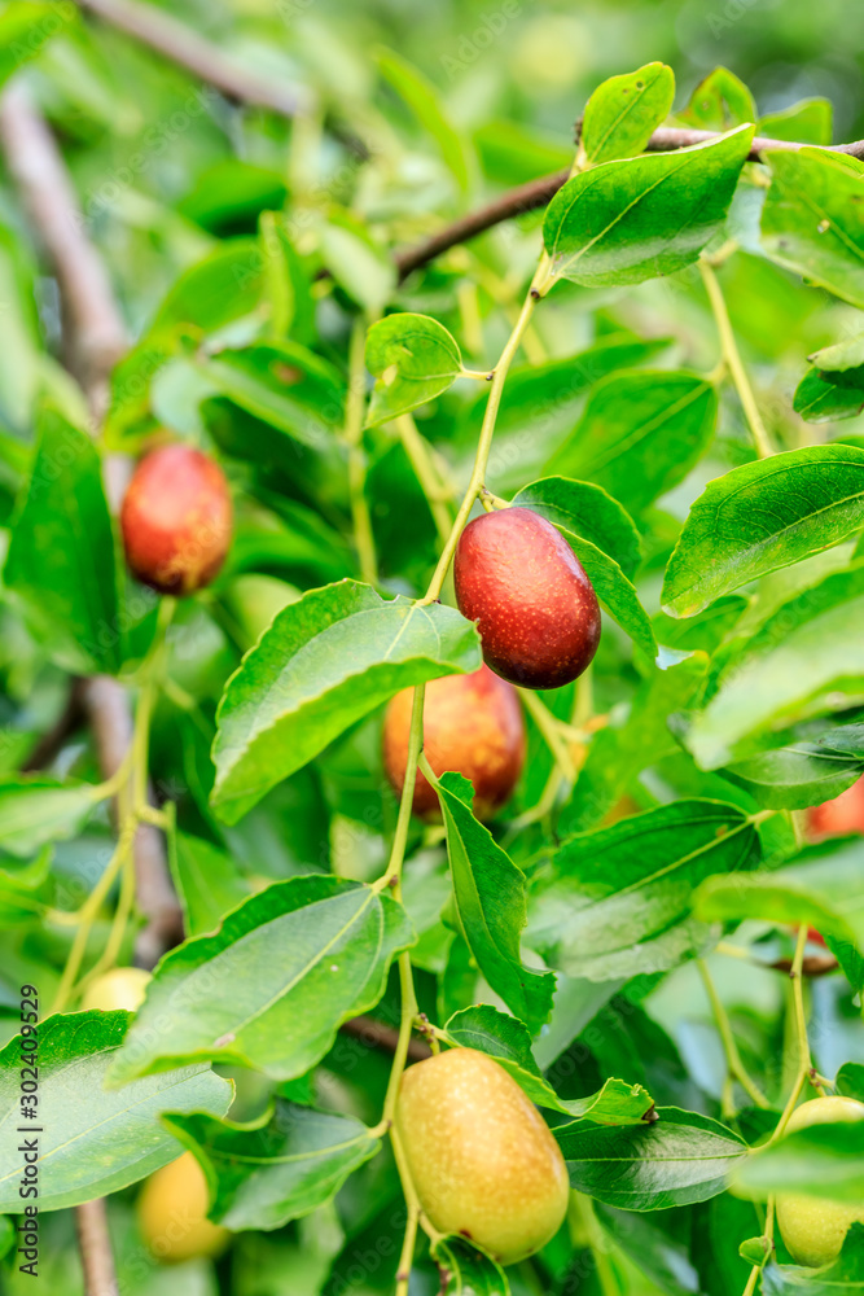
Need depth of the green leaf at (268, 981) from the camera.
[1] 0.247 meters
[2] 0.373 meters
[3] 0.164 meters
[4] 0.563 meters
1
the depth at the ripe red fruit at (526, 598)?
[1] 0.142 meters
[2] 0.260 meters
2
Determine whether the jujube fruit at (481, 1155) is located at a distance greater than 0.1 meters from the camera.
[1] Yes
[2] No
1
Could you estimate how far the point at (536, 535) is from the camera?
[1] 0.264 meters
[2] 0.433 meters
1
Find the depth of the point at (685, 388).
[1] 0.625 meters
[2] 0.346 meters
2
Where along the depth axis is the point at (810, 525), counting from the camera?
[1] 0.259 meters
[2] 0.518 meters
1
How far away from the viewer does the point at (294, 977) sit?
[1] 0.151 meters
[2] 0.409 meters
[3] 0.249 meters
3
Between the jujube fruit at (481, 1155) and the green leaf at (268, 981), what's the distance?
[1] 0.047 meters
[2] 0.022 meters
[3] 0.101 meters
1
